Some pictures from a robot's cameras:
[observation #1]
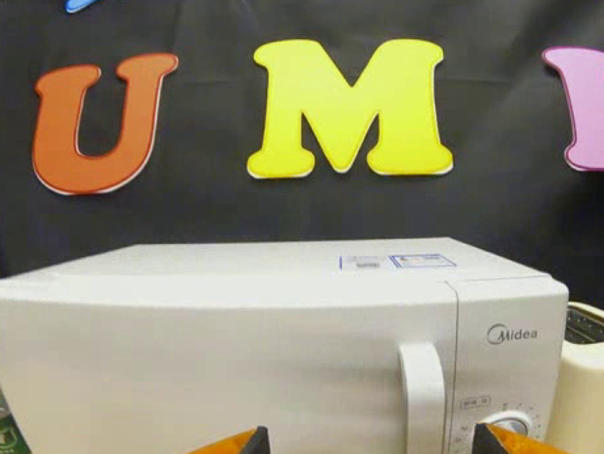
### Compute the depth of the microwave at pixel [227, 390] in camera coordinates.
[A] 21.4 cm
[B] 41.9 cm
A

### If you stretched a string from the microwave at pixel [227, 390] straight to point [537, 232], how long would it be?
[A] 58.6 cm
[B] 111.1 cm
A

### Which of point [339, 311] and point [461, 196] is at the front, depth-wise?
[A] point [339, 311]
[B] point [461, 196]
A

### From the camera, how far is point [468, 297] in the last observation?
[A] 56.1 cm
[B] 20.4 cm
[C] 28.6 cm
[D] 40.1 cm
B

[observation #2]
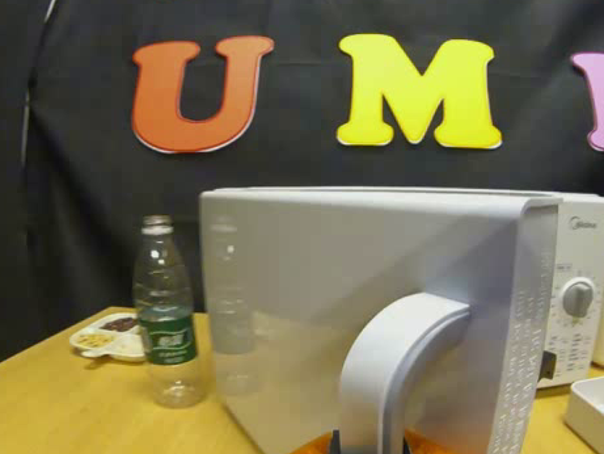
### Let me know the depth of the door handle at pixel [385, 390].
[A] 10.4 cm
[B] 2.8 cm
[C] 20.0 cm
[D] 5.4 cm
A

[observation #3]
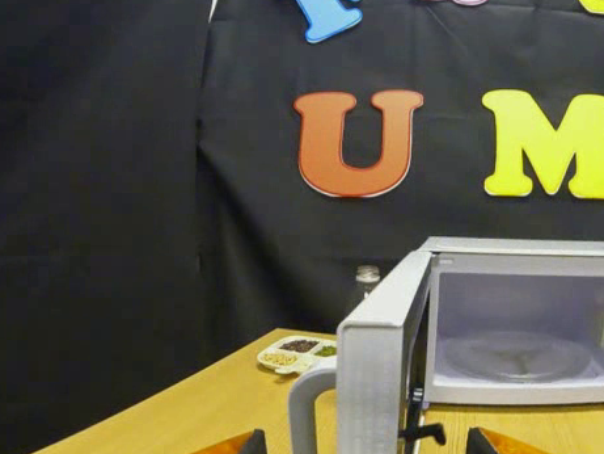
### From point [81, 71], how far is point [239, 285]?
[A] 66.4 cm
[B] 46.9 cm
A

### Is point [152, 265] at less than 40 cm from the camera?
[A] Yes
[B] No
B

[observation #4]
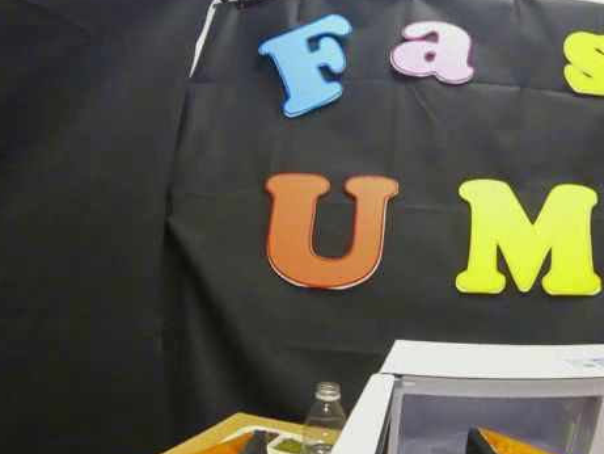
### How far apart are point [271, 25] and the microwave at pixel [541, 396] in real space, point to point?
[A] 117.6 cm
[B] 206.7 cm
A

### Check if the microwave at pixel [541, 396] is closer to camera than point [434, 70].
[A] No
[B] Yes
B

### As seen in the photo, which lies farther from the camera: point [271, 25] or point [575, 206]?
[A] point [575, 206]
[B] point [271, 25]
B

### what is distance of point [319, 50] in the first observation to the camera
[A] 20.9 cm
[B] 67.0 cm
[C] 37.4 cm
B

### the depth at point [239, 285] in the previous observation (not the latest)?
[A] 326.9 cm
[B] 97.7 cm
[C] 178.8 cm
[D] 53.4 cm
B

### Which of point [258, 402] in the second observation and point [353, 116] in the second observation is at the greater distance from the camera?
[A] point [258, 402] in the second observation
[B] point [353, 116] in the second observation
B

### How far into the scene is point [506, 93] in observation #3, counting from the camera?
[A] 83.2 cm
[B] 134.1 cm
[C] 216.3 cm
A

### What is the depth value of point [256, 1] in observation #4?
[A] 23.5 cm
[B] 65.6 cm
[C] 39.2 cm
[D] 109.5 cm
D

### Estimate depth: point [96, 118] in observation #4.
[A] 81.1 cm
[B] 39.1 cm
A

